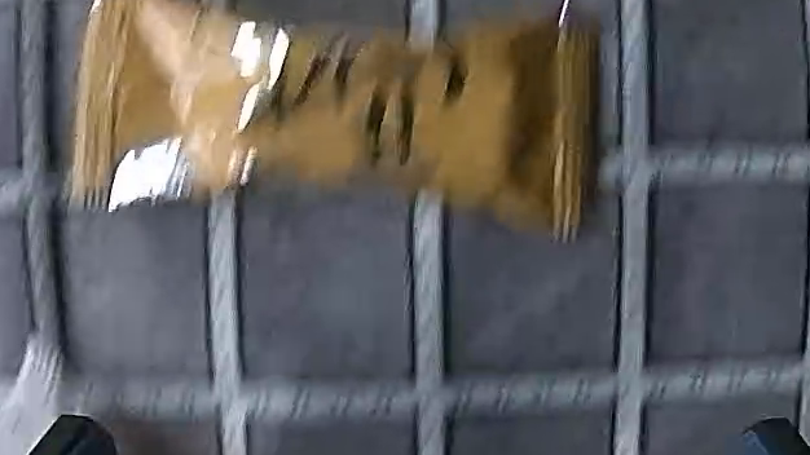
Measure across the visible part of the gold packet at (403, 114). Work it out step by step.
Physical size ≈ 10.1 cm
Edge pixels: (76, 93), (591, 127)
Size in pixels = √((591 − 76)² + (127 − 93)²) = 516 px
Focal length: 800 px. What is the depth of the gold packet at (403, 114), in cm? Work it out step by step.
Depth = focal length × physical size / size in pixels = 800 × 10.1 / 516 = 15.7 cm
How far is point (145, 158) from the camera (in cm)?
15.0
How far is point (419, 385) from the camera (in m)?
0.153
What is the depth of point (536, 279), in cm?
15.0
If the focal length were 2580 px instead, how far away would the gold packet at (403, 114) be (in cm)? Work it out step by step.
Depth = focal length × physical size / size in pixels = 2580 × 10.1 / 516 = 50.5 cm
